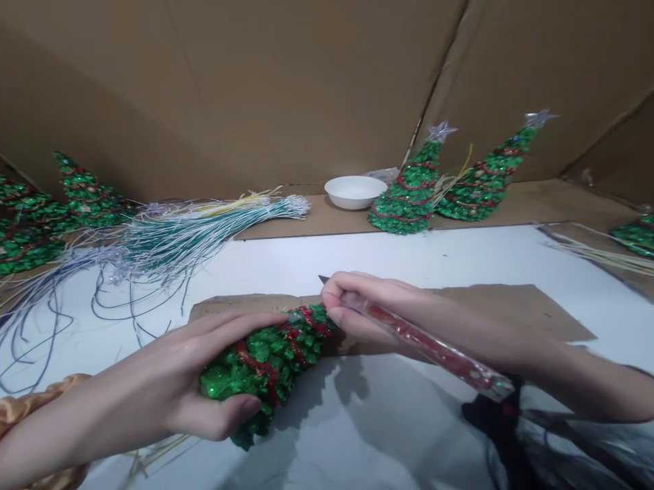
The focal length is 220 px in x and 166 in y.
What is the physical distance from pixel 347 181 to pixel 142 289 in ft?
1.42

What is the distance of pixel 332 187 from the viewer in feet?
1.42

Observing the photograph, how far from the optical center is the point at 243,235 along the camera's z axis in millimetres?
376

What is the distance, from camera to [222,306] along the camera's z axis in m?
0.26

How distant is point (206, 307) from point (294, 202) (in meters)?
0.28

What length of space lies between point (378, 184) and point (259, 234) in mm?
267

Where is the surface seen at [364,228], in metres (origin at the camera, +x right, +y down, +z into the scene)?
(0.064, -0.039, 0.401)

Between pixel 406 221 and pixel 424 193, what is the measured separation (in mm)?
60

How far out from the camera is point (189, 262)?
1.042 feet

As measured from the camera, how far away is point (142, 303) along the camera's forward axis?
25.8 centimetres

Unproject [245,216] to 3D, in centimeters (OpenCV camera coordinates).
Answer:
(-15.1, -7.0, 38.1)

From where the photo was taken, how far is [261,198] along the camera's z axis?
0.42 metres

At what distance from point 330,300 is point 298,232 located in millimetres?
240

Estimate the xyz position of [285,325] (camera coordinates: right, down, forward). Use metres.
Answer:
(-0.037, 0.094, 0.186)

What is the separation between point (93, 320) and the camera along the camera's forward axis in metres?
0.23

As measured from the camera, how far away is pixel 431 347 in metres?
0.12

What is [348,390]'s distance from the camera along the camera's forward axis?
20.9 centimetres
